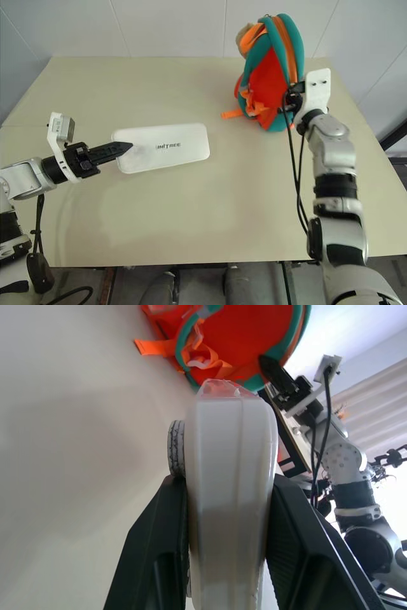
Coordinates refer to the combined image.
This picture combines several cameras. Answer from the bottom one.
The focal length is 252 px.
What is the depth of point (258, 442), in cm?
6.6
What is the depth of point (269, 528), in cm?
7.3
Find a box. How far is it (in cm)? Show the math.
Pixel: (229, 464)
Edge pixels: (188, 494), (271, 494)
Size in the image = 271 − 188 = 83 px
True size ≈ 2.3 cm
Distance = focal length × true size / size in the image = 252 × 2.3 / 83 = 7.0 cm
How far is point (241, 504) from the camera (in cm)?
6.9
